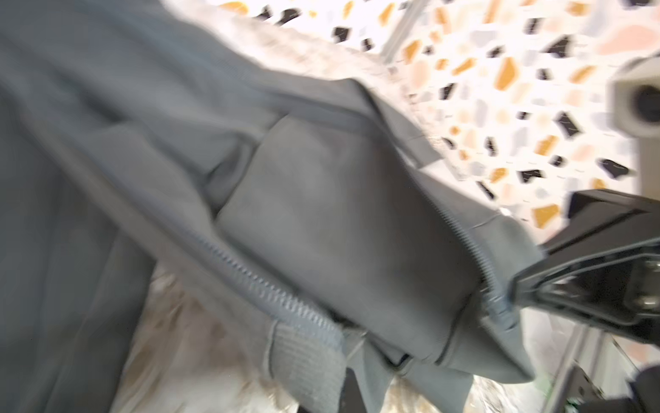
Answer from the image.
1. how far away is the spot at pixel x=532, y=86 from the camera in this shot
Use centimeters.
61.7 cm
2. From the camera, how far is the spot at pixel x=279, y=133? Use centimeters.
24.0 cm
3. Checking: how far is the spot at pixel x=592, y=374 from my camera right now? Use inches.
17.1 in
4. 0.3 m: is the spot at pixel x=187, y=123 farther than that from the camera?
Nope
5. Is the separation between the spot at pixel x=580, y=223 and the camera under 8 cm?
Nope
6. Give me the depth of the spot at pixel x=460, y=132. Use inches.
28.5 in
